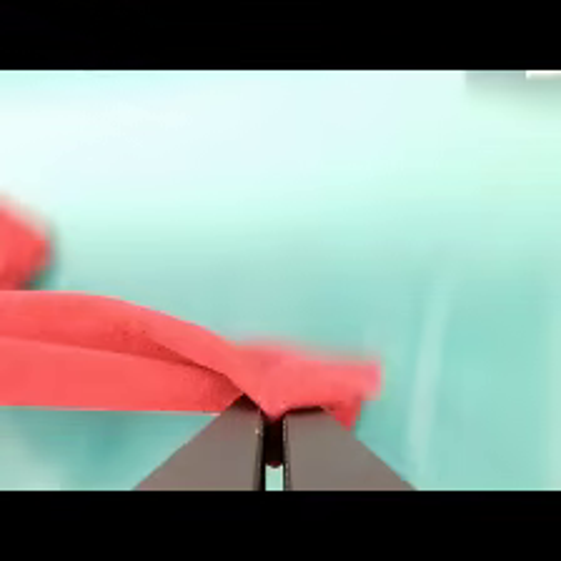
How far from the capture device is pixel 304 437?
13.3 centimetres

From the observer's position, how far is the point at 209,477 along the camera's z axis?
0.109 metres

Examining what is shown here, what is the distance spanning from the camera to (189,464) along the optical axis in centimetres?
11.4

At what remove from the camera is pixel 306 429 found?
0.444ft
